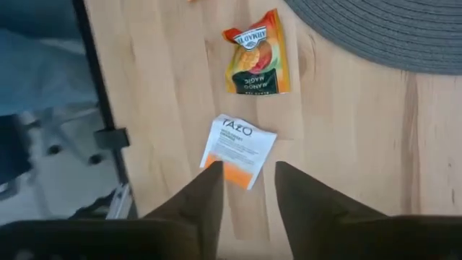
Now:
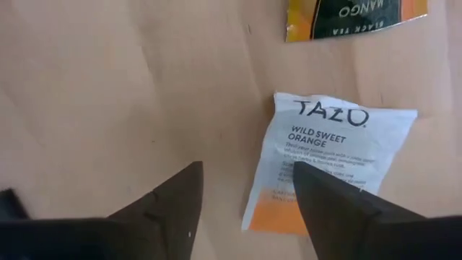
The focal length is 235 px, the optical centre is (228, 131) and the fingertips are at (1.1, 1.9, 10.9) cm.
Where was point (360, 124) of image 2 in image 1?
[248, 134]
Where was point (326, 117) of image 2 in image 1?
[234, 128]
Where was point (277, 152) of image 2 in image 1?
[215, 138]
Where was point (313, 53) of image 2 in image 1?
[238, 99]
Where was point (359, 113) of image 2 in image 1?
[248, 130]
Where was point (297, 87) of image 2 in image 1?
[230, 112]
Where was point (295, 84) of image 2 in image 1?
[229, 111]
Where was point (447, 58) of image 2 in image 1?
[300, 113]
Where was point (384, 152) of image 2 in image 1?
[262, 150]
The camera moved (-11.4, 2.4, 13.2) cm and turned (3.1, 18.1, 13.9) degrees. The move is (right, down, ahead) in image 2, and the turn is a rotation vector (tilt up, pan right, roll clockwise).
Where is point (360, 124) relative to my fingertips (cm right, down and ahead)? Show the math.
Same point in image 1: (248, 134)
Lens distortion: small
Without the rotation = (248, 134) rotated by (-3.1, -18.1, -13.9) degrees = (175, 151)
Parallax in x = 175 - 360 = -185 px
Pixels from centre = 175 - 228 = -53 px
Depth = (focal length * move right - pixels from centre * move ahead) / parallax = (235 * (-11.4) - (-53) * 13.2) / (-185) = (-2679 - (-699.6)) / (-185) = -1979.4 / (-185) = 10.7 cm
Right of the camera = (x - centre x) * depth / focal length = (360 - 228) * 10.7 / 235 = 6.0 cm
Down from the camera = (y - centre y) * depth / focal length = (124 - 131) * 10.7 / 235 = -0.3 cm
Offset = (right, down, depth) - fingertips = (6.0, -0.3, 10.7) - (1.1, 1.9, 10.9) = (4.9, -2.2, -0.2) cm
Between the fingers? no
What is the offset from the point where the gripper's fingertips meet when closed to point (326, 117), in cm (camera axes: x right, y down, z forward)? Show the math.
Same point in image 1: (234, 128)
Lens distortion: small
Without the rotation = (234, 128) rotated by (-3.1, -18.1, -13.9) degrees = (159, 149)
Parallax in x = 159 - 326 = -167 px
Pixels from centre = 159 - 228 = -69 px
Depth = (focal length * move right - pixels from centre * move ahead) / parallax = (235 * (-11.4) - (-69) * 13.2) / (-167) = (-2679 - (-910.8)) / (-167) = -1768.2 / (-167) = 10.6 cm
Right of the camera = (x - centre x) * depth / focal length = (326 - 228) * 10.6 / 235 = 4.4 cm
Down from the camera = (y - centre y) * depth / focal length = (117 - 131) * 10.6 / 235 = -0.6 cm
Offset = (right, down, depth) - fingertips = (4.4, -0.6, 10.6) - (1.1, 1.9, 10.9) = (3.3, -2.5, -0.3) cm
Between the fingers? no
